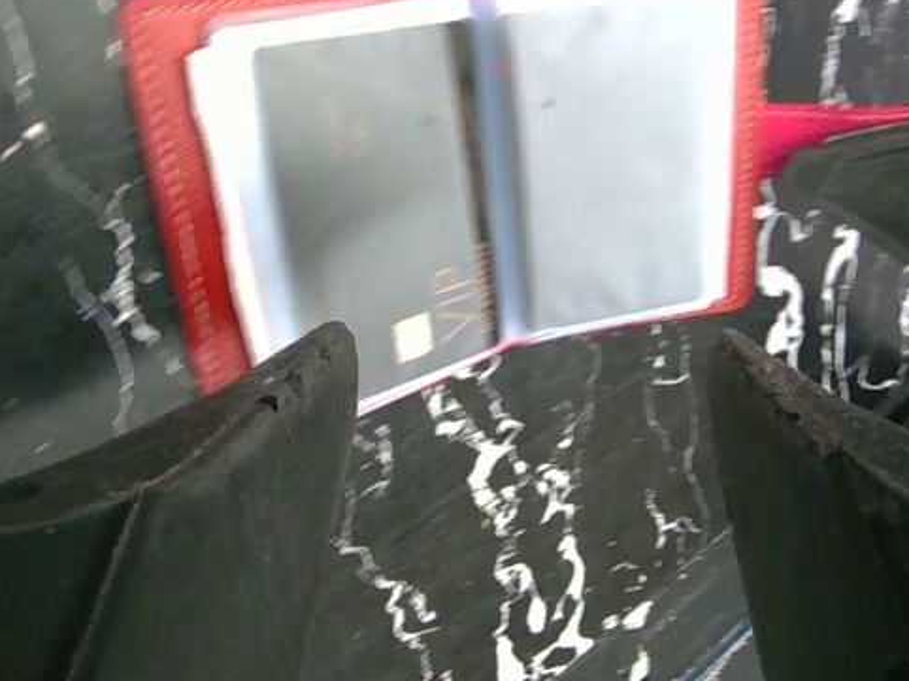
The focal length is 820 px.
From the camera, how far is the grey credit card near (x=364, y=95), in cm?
~18.0 centimeters
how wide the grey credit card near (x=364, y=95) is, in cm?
~4.9 centimeters
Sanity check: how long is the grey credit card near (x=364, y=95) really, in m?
~0.084 meters
